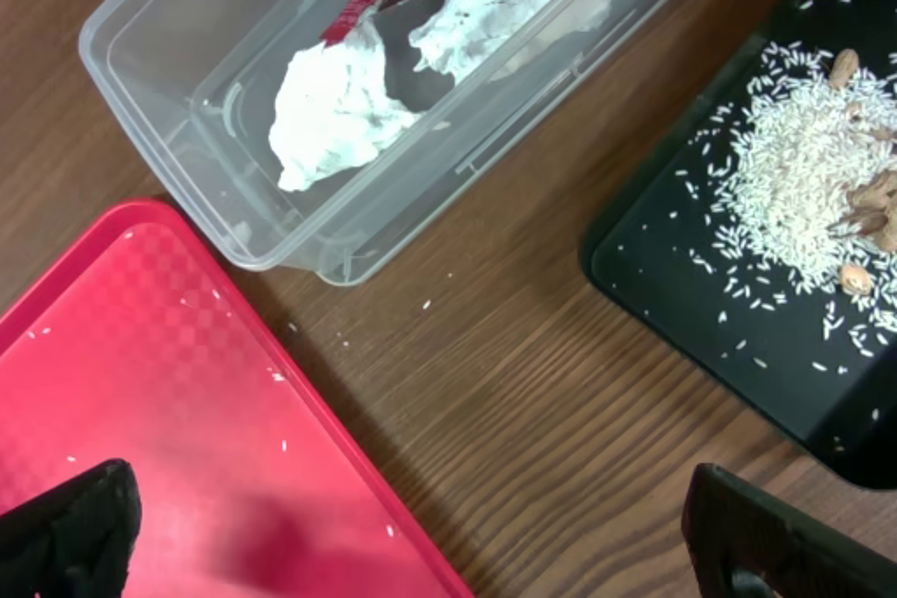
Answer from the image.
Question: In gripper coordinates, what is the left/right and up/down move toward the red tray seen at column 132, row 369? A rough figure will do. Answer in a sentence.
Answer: Move 20 centimetres left and 15 centimetres down.

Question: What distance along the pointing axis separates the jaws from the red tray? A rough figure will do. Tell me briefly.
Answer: Around 26 centimetres to go.

